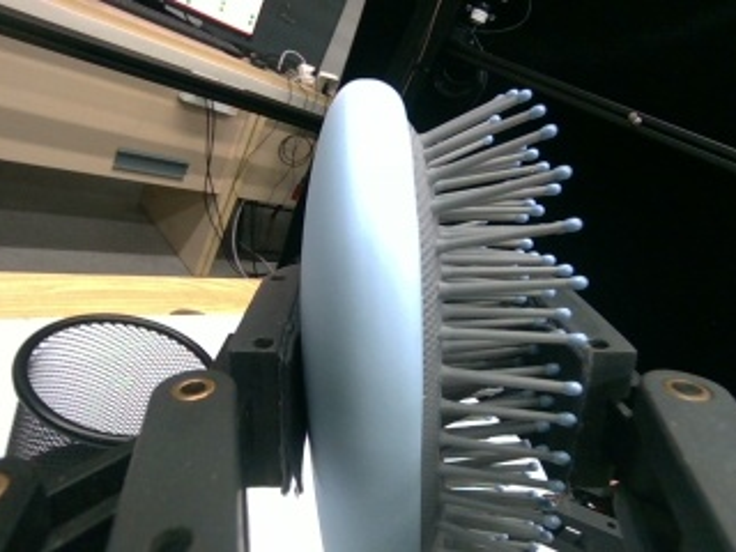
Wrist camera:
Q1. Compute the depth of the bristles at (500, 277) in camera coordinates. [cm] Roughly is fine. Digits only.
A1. 9

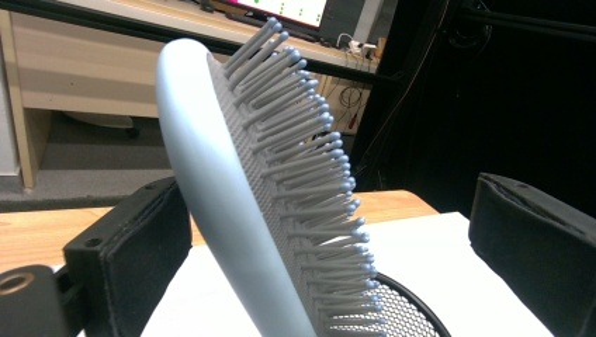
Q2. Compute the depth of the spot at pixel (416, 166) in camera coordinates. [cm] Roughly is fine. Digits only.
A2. 148

